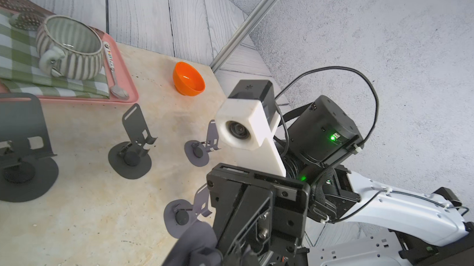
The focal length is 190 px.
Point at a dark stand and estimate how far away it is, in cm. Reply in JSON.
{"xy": [15, 174], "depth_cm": 28.5}
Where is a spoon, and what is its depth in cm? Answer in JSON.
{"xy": [116, 90], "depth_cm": 46.1}
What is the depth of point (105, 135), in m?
0.409
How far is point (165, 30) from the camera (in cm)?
61.9
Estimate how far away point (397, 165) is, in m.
0.605
